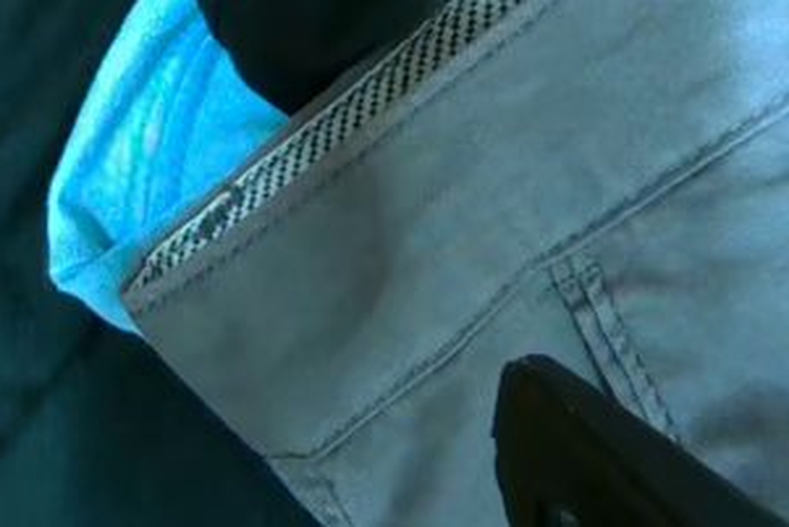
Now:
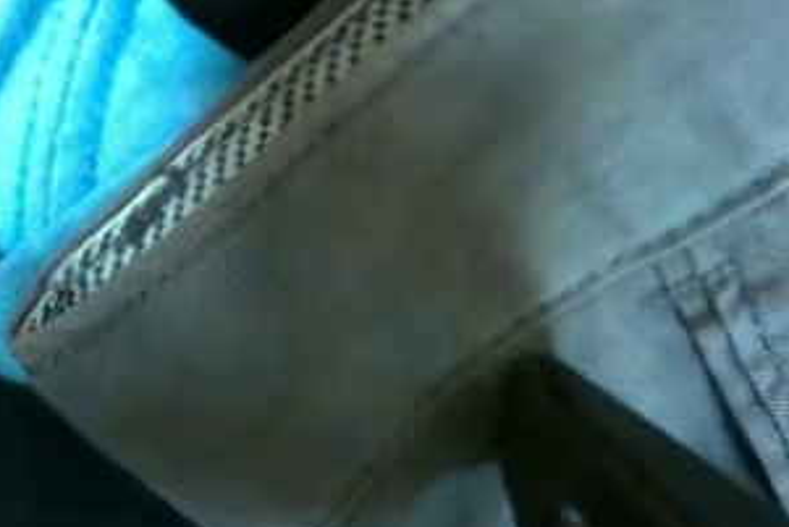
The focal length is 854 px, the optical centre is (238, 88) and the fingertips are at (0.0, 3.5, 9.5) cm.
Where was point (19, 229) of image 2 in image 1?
[128, 224]
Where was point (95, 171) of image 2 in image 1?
[180, 187]
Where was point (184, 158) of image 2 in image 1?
[243, 180]
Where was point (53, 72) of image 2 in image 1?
[154, 118]
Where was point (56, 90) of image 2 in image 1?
[155, 131]
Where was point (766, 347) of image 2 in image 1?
[619, 322]
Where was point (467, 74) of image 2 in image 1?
[426, 142]
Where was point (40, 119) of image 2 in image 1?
[144, 150]
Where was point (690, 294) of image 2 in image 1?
[571, 288]
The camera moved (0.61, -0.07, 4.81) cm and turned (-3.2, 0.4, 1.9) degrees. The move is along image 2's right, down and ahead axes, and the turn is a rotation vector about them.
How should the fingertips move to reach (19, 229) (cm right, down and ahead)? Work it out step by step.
Same point in image 1: (128, 224)
Lens distortion: small
Corrected for the turn = (128, 224) rotated by (3.2, -0.4, -1.9) degrees = (127, 179)
Disparity in x = 127 - 19 = 108 px
Pixels from centre = 127 - 238 = -111 px
Depth = (focal length * move right - pixels from centre * move ahead) / disparity = (854 * 0.61 - (-111) * 4.81) / 108 = (520.94 - (-533.91)) / 108 = 1054.85 / 108 = 9.8 cm
Right of the camera = (x - centre x) * depth / focal length = (19 - 238) * 9.8 / 854 = -2.5 cm
Down from the camera = (y - centre y) * depth / focal length = (229 - 88) * 9.8 / 854 = 1.6 cm
Offset = (right, down, depth) - fingertips = (-2.5, 1.6, 9.8) - (0.0, 3.5, 9.5) = (-2.5, -1.9, 0.3) cm
If I closed now, would that point be between the fingertips? maybe
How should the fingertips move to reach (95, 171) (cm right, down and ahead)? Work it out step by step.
Same point in image 1: (180, 187)
Lens distortion: small
Corrected for the turn = (180, 187) rotated by (3.2, -0.4, -1.9) degrees = (177, 141)
Disparity in x = 177 - 95 = 82 px
Pixels from centre = 177 - 238 = -61 px
Depth = (focal length * move right - pixels from centre * move ahead) / disparity = (854 * 0.61 - (-61) * 4.81) / 82 = (520.94 - (-293.41)) / 82 = 814.35 / 82 = 9.9 cm
Right of the camera = (x - centre x) * depth / focal length = (95 - 238) * 9.9 / 854 = -1.7 cm
Down from the camera = (y - centre y) * depth / focal length = (171 - 88) * 9.9 / 854 = 1.0 cm
Offset = (right, down, depth) - fingertips = (-1.7, 1.0, 9.9) - (0.0, 3.5, 9.5) = (-1.7, -2.5, 0.4) cm
If I closed now, would that point be between the fingertips? no
